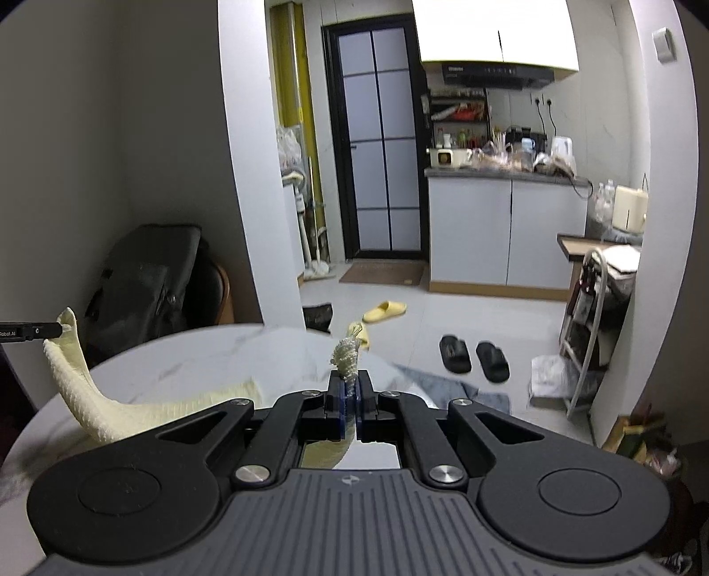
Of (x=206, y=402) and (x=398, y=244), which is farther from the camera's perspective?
(x=398, y=244)

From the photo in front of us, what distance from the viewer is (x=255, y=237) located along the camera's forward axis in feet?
2.88

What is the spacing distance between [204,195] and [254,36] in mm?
516

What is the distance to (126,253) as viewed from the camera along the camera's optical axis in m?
0.76

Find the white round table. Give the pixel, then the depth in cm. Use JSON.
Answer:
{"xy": [199, 354], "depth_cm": 43.2}

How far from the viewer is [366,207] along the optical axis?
2516mm

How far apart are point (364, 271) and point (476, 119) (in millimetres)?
1398

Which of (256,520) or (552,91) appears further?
(552,91)

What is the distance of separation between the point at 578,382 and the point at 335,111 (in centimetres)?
231.3

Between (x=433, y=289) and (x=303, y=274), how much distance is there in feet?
3.26

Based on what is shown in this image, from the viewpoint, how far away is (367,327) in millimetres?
1790

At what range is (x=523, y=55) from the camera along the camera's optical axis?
1289 mm

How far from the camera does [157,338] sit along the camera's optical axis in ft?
2.27

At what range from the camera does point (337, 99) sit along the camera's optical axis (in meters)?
2.14

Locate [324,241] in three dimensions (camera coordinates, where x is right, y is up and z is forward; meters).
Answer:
(-0.230, 0.480, 2.637)

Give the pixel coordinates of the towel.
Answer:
(92,412)

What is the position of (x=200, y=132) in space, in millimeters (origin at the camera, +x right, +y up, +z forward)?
(-400, 440, 714)

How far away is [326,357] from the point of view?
0.41 m

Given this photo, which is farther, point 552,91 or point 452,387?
point 552,91
